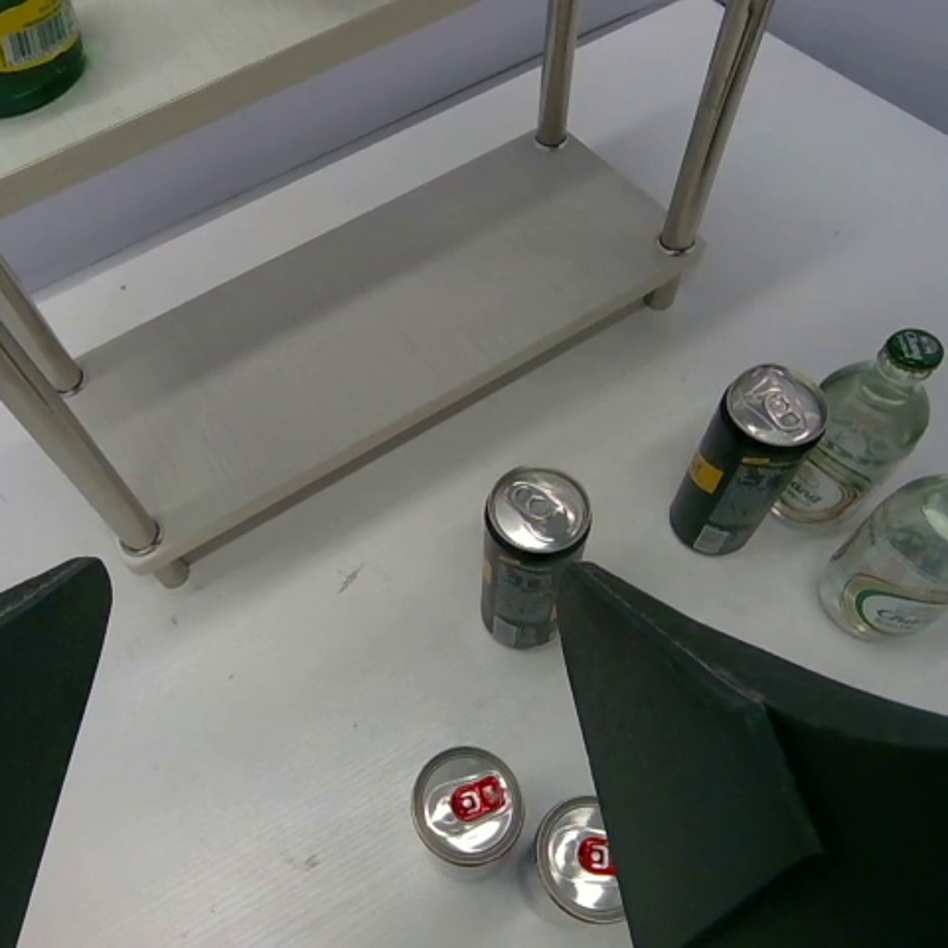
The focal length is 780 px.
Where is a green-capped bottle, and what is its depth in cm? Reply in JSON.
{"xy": [875, 399], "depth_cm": 42.5}
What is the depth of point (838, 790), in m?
0.062
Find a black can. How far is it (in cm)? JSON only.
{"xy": [771, 415], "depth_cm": 42.0}
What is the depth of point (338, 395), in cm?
56.0
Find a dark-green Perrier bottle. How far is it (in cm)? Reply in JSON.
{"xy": [2, 58], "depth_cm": 27.5}
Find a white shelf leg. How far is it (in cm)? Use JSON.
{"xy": [710, 147], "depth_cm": 51.3}
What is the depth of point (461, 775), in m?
0.357
